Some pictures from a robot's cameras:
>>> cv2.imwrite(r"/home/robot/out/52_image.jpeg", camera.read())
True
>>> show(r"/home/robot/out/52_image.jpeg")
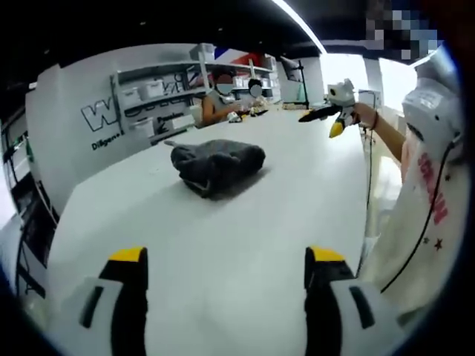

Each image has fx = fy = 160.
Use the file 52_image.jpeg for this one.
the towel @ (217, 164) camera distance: 30 cm.
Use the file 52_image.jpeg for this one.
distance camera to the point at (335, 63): 380 cm.
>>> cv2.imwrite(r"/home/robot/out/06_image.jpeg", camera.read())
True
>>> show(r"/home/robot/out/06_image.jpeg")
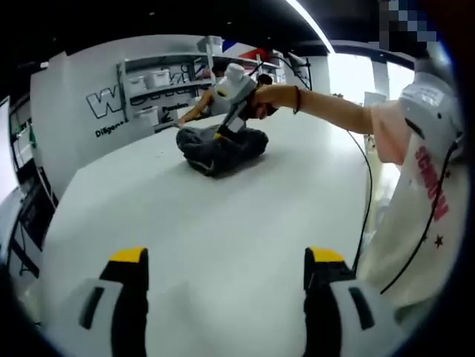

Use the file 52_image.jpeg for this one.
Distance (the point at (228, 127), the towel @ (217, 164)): 82 cm.
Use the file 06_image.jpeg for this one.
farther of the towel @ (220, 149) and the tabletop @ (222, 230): The towel.
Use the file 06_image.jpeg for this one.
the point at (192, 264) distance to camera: 15 cm.
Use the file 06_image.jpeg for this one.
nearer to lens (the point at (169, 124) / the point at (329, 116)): The point at (329, 116).
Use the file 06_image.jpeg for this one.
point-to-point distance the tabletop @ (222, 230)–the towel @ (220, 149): 17 cm.
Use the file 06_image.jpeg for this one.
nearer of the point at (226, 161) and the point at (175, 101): The point at (226, 161).
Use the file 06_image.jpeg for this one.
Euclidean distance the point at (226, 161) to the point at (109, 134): 249 cm.
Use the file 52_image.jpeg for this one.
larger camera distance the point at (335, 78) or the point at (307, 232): The point at (335, 78).
